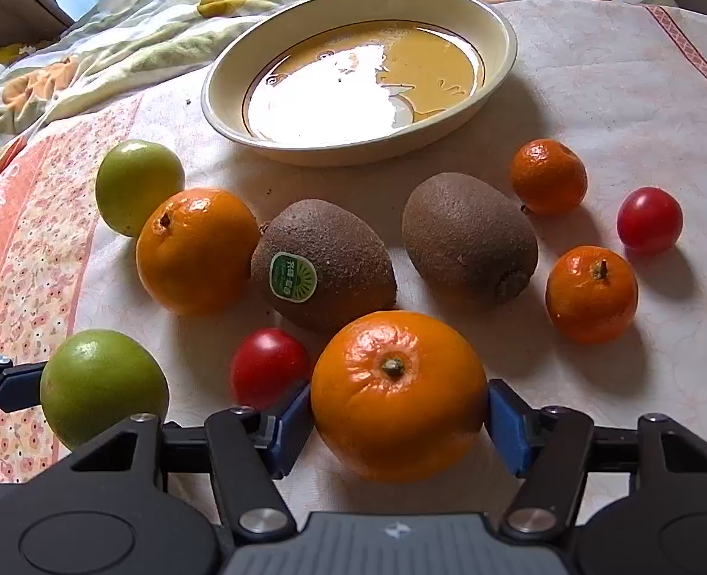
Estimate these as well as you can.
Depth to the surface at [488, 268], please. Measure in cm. 16cm
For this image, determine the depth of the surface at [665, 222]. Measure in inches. 6in
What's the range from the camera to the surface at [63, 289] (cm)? 25cm
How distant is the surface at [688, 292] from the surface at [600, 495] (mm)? 105mm
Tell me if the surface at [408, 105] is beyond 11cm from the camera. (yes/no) Yes
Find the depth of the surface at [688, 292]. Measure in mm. 169mm
